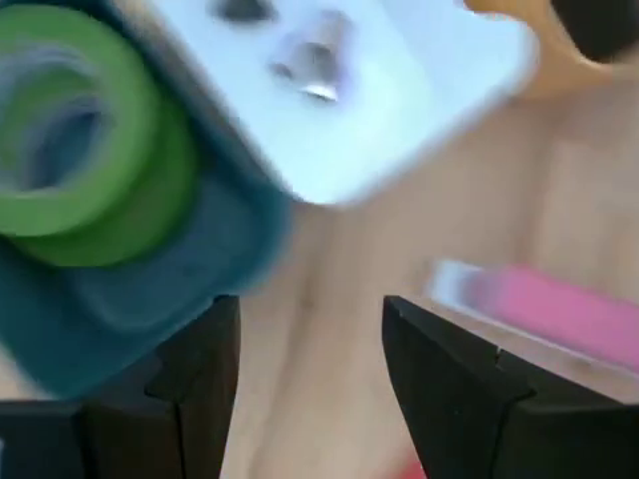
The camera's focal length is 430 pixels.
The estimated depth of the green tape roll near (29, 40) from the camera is 22 cm.
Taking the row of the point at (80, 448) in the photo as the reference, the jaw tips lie above it.
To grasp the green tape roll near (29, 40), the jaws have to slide left.
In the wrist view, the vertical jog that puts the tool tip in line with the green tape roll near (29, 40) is 8 cm up.
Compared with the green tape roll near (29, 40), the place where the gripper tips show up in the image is lower.
